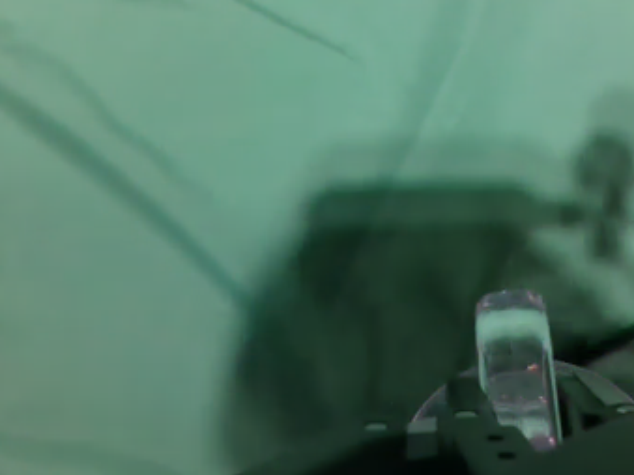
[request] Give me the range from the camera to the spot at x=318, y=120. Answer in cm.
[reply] Around 36.8 cm.
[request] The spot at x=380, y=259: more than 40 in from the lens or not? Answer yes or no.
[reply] No.
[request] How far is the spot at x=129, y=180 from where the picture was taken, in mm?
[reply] 379 mm.
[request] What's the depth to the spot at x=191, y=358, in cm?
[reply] That's 40.1 cm.
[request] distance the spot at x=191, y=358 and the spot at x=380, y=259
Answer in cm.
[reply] Close to 10.0 cm.
